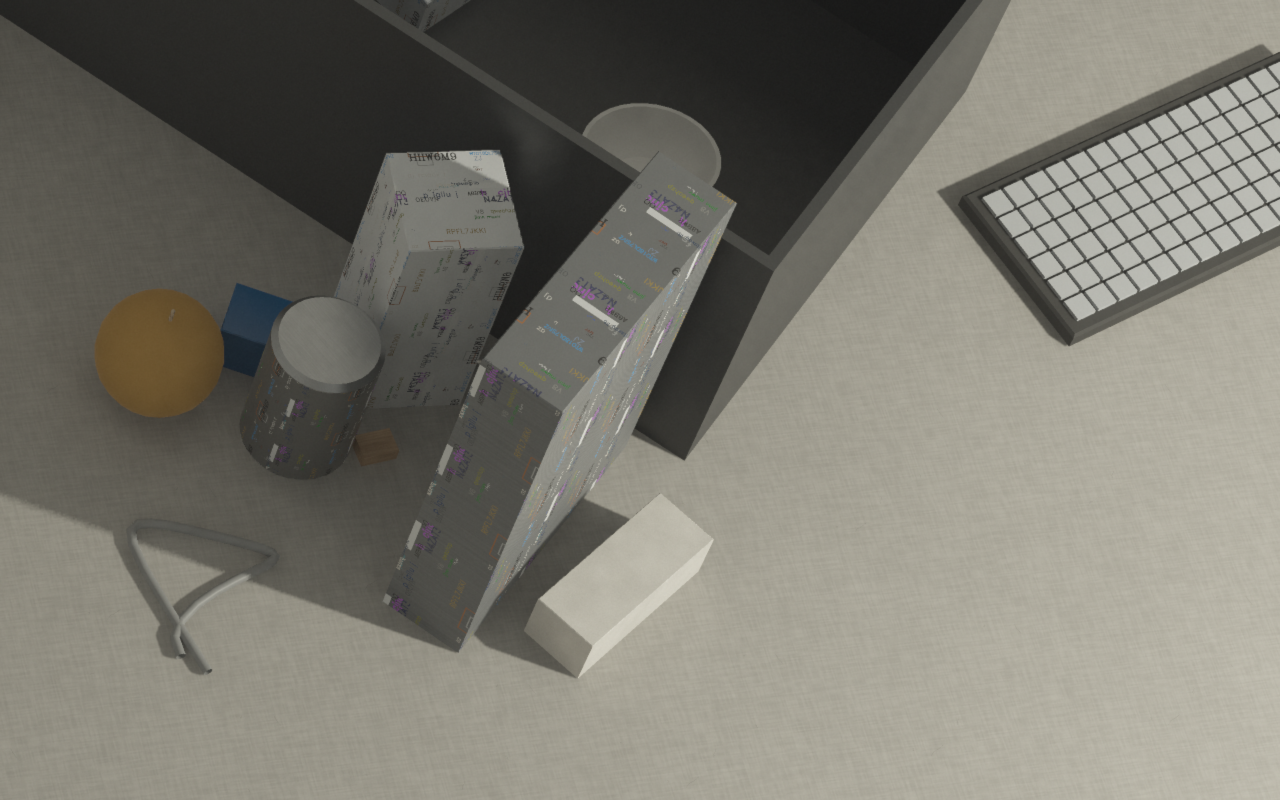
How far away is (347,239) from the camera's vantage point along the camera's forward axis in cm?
385.7

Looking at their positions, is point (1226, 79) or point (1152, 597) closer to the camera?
point (1152, 597)

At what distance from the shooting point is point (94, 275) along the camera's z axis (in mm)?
3792

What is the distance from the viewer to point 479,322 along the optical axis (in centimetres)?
372.7

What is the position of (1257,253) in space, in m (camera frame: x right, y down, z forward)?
(0.428, -0.102, 4.041)

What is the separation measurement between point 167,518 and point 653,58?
21.00 inches

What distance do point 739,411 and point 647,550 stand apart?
0.17 meters

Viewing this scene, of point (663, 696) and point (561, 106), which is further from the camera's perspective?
point (561, 106)

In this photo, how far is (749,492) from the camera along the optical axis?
12.558ft

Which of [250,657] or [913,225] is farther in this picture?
[913,225]

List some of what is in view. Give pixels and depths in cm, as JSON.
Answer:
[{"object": "can", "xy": [312, 387], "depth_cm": 365.5}, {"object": "box", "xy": [557, 400], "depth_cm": 348.1}]

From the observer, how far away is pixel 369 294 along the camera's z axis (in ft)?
12.23

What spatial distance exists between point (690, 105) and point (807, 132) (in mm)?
83

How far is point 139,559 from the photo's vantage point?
12.050 ft

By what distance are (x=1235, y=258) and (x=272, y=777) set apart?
0.83m

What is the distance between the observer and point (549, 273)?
377.1 centimetres

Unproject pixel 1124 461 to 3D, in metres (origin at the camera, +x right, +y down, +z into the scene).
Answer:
(0.326, 0.041, 3.920)

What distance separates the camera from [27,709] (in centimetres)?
359.9
